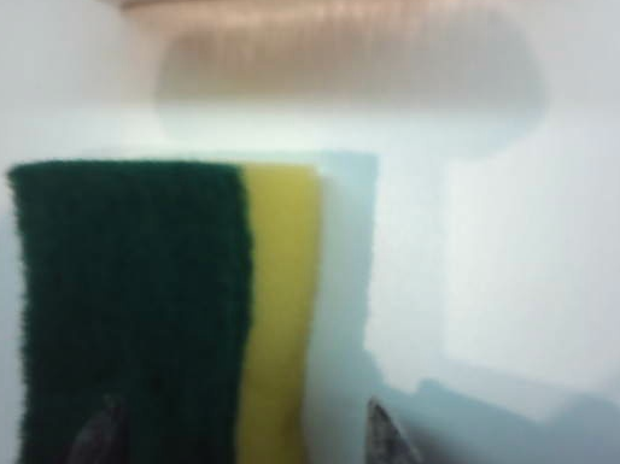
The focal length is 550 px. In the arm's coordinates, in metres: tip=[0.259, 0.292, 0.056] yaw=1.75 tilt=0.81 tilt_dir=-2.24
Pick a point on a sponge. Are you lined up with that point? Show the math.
Sponge: at (169, 272)
Where the gripper would land, going straight down: (337, 368)
Gap right in the image ≈ -0.023 m
Gap up in the image ≈ 0.020 m
Image right, in the arm's axes = (cos(yaw), sin(yaw)) = (cos(1.75), sin(1.75)) = (-0.178, 0.984)
Image up, in the arm's axes = (-sin(yaw), cos(yaw)) = (-0.984, -0.178)
Move = gap right × image right + gap up × image up = -0.023 × (-0.178, 0.984) + 0.020 × (-0.984, -0.178) = (-0.016, -0.026) m
Target = tip + move = (0.259, 0.292) + (-0.016, -0.026) = (0.243, 0.266) m
Distance to move = √((-0.016)² + (-0.026)²) = 0.031 m
Lined up (within 0.02 m)? 0.031 ≥ 0.02, so no
